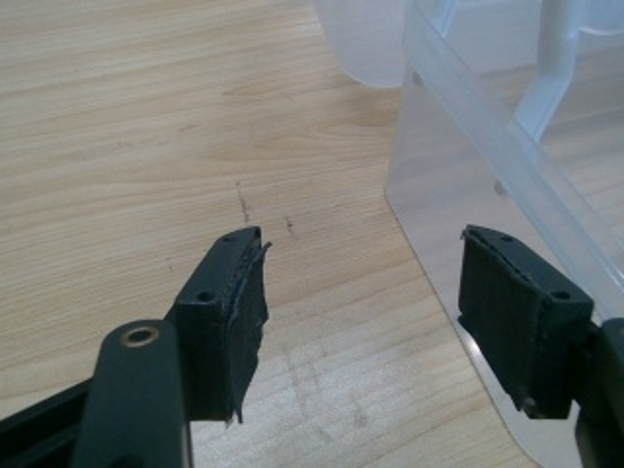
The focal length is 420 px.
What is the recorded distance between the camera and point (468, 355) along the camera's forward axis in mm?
186

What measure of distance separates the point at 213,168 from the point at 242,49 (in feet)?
0.394

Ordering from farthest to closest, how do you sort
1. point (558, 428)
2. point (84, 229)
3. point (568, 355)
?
point (84, 229) → point (558, 428) → point (568, 355)

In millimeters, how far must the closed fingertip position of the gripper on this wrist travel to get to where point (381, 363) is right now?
89

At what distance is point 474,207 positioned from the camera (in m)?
0.158

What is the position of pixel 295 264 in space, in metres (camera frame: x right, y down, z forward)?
(-0.008, 0.015, 0.214)

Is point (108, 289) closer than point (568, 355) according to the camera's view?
No

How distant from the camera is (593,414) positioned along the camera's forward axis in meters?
0.067

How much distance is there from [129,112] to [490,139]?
9.22 inches

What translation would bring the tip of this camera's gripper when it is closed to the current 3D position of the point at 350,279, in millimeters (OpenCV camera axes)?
(7, 15, 95)

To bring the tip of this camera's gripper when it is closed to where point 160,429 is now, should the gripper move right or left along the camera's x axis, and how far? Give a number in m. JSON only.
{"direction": "left", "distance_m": 0.030}

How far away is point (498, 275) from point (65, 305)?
0.194m

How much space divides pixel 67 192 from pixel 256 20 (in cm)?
20.1

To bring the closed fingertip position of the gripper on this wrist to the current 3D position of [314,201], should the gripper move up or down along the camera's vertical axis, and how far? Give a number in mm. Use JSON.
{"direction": "up", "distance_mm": 25}

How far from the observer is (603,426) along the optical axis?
0.064 m

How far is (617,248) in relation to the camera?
0.307ft

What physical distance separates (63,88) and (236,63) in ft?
0.389

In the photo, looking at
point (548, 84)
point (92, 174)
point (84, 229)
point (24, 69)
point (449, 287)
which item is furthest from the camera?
point (24, 69)

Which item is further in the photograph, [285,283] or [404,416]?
[285,283]

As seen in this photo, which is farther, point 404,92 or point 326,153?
point 326,153

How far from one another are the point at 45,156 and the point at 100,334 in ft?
0.416

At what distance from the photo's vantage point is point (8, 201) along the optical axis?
0.770 feet

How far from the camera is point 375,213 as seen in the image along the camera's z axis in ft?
0.759

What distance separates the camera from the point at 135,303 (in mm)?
201

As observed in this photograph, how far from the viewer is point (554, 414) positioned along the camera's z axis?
0.252ft

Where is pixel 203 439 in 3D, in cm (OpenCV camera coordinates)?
(-4.3, 8.2, 16.9)

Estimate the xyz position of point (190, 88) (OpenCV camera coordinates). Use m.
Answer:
(-0.083, -0.099, 0.290)
